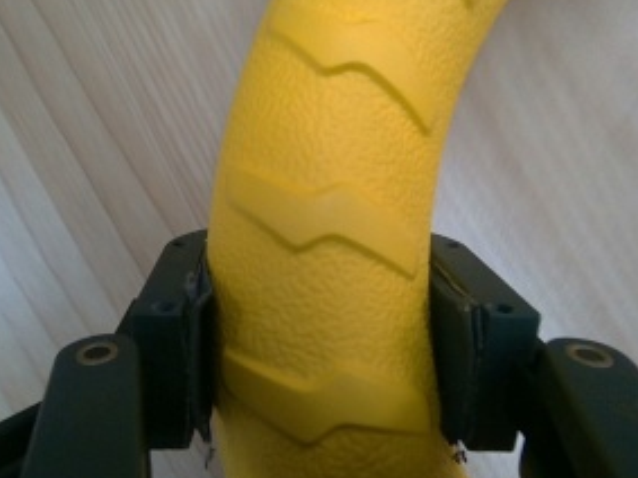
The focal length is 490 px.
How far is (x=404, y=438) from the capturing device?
0.217 feet

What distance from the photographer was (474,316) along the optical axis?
69 mm

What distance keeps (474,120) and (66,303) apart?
109 mm

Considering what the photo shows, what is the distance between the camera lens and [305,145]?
0.209 ft

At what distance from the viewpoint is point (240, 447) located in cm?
7.0

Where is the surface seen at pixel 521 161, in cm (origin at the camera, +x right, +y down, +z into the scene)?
(4.8, -1.9, 12.2)

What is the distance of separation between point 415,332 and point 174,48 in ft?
0.31

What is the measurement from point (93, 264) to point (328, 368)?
3.07 inches

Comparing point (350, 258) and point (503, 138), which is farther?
point (503, 138)

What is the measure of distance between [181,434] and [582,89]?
0.12 metres

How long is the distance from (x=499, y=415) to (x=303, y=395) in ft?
0.09

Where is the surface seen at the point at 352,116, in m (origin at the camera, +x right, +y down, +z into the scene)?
(0.004, -0.016, 0.064)

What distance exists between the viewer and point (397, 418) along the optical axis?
66mm

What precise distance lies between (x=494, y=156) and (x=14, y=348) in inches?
4.94

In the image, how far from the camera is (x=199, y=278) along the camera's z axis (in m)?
0.07

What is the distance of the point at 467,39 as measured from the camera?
0.07m

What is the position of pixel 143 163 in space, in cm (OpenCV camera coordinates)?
(-4.4, -1.9, 11.8)

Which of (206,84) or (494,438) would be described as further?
(206,84)

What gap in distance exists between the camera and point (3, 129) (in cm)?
11.8

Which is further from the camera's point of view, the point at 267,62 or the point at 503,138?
the point at 503,138

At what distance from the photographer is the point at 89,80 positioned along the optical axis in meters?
0.12
